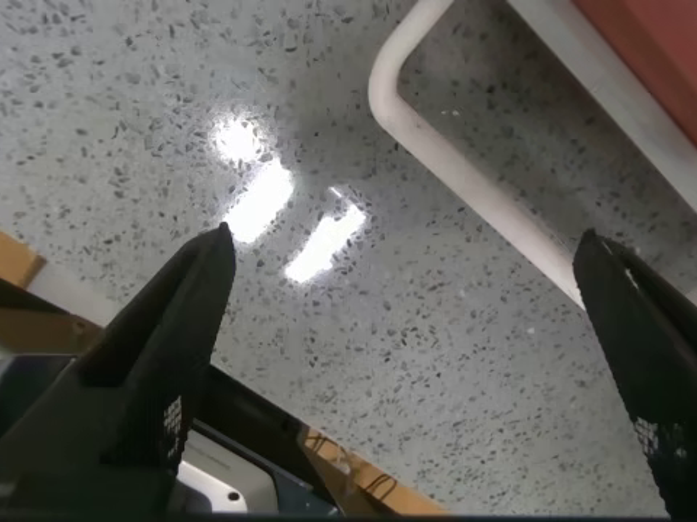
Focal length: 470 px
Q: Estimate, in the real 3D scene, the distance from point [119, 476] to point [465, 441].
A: 21.0 cm
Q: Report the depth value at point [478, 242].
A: 19.2 cm
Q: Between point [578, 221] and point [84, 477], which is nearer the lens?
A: point [84, 477]
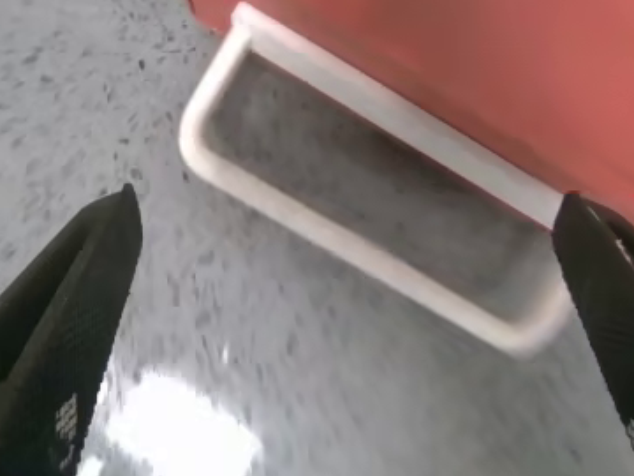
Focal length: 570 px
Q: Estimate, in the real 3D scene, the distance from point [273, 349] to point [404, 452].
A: 7.1 cm
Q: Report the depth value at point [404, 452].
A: 24.3 cm
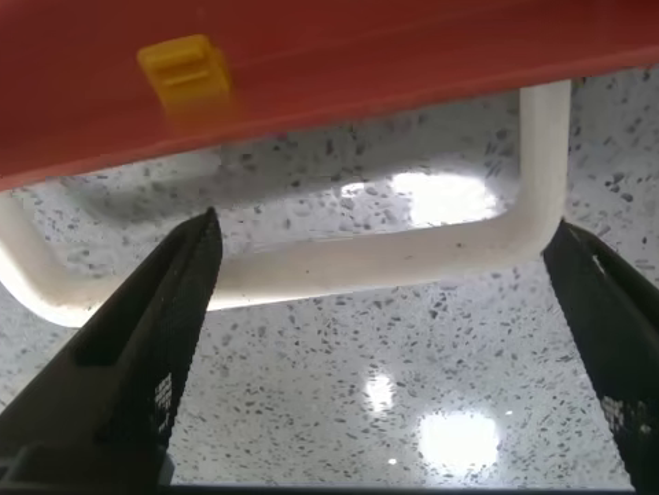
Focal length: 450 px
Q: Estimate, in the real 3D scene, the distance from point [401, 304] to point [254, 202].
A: 6.7 cm
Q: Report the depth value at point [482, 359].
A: 18.3 cm
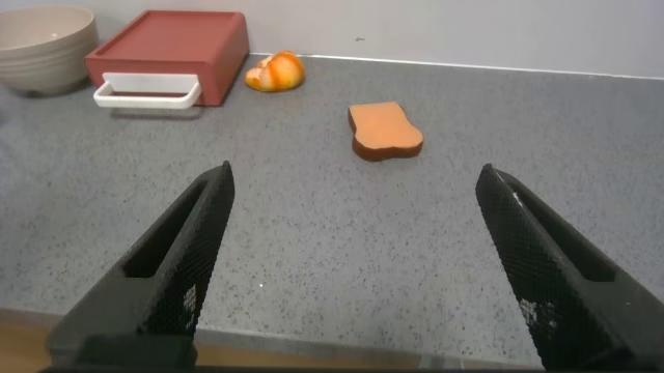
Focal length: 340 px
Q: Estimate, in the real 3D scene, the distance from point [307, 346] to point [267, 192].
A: 15.9 cm
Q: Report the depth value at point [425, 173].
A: 36.2 cm
